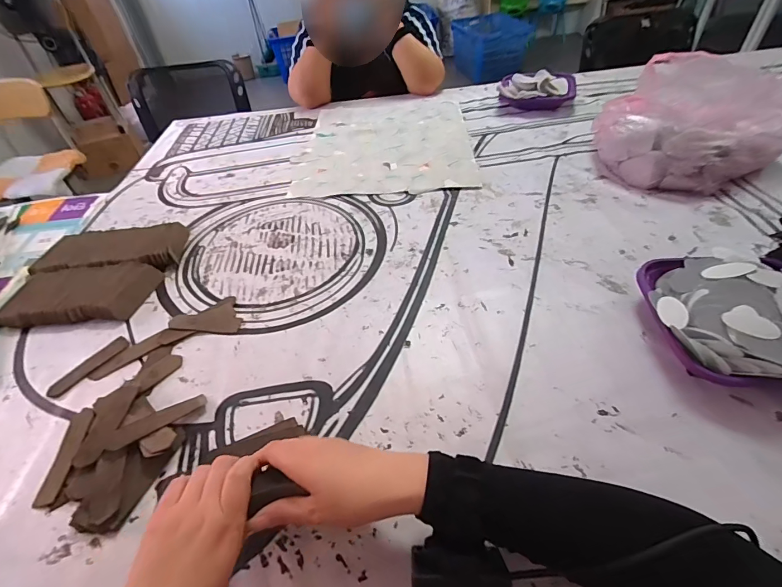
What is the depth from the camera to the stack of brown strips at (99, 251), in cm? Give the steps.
Opposite edges: (47, 250), (185, 248)
True size parallel to the image plane ~ 23.6 cm
Apparent size = sqrt((185 - 47)**2 + (250 - 248)**2) = 138 px
Focal length ~ 390 px
Distance from the camera = focal length * true size / apparent size = 390 * 23.6 / 138 = 66.7 cm
